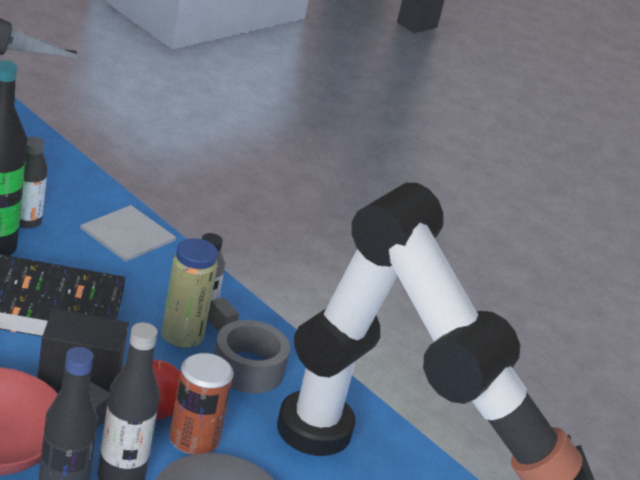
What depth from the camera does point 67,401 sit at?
1687 mm

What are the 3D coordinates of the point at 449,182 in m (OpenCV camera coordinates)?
(0.357, -0.159, 4.089)

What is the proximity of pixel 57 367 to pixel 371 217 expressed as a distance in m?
0.484

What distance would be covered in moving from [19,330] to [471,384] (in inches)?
28.12

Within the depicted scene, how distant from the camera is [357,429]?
6.605 ft

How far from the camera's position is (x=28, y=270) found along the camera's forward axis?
2.116 m

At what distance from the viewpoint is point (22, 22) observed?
14.387 ft

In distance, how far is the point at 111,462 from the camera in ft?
5.930

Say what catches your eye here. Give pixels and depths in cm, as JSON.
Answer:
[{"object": "box", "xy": [86, 335], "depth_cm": 192.4}]

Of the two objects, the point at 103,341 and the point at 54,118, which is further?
the point at 54,118

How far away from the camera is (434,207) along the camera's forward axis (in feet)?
5.813

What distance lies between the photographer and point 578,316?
3667 millimetres

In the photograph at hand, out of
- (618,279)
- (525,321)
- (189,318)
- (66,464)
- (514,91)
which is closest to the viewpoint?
(66,464)

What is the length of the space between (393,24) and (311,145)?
3.014 feet

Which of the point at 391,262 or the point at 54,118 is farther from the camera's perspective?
the point at 54,118

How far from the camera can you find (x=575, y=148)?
4397 mm

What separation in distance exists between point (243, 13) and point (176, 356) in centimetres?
262.8

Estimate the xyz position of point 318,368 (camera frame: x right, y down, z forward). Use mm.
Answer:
(-2, 163, 1883)
